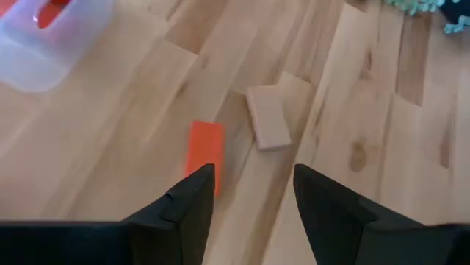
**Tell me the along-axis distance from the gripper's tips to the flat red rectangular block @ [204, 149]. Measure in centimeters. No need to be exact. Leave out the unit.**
9

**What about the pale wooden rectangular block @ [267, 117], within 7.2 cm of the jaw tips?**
no

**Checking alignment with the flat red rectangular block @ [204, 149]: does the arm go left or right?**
left

